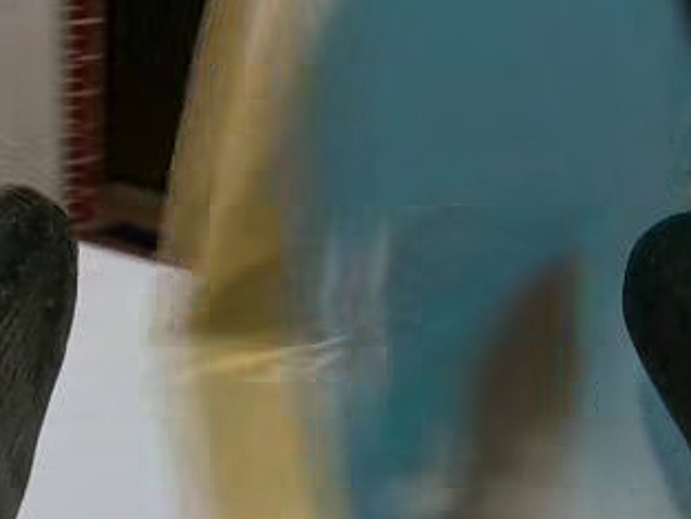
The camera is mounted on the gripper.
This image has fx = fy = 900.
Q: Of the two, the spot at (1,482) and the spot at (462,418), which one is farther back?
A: the spot at (462,418)
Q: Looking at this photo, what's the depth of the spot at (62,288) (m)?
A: 0.090 meters
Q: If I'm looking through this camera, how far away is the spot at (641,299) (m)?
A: 0.099 meters
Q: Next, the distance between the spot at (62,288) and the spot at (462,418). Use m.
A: 0.046 meters
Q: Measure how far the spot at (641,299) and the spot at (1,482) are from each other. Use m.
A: 0.067 meters
